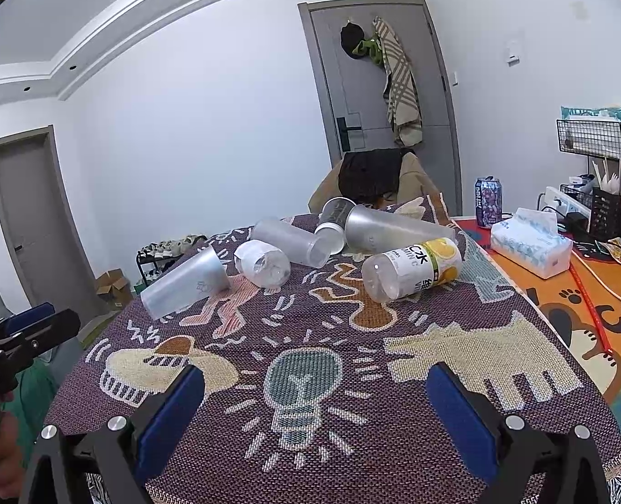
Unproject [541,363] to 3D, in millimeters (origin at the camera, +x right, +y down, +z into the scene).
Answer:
(228, 101, 188)

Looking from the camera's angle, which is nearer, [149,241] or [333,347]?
[333,347]

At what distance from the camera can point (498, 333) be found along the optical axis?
0.817 ft

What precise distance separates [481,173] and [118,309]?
3.295m

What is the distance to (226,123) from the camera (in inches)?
70.57

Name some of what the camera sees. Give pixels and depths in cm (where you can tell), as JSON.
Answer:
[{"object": "orange mat", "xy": [557, 290]}, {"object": "white-labelled bottle", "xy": [264, 263], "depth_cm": 43.9}, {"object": "dark paper cup", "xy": [334, 220], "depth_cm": 54.9}, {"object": "tissue pack", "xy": [530, 245], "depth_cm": 34.2}, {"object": "white cable", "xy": [619, 295]}, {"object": "wire rack", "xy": [601, 140]}]

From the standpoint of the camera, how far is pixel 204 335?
35.8cm

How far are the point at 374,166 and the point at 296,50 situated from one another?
1199 mm

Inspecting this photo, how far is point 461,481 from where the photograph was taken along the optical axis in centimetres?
12.3

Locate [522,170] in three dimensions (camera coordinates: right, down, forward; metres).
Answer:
(0.957, -0.408, 0.968)

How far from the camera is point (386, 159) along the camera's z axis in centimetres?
108.1

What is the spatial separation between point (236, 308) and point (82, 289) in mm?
2789

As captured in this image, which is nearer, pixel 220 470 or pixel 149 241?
pixel 220 470

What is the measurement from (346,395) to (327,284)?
0.224m

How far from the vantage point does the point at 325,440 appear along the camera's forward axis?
0.188 metres

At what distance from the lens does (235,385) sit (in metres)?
0.263

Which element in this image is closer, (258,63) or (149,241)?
(258,63)

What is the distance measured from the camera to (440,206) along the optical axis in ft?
2.036
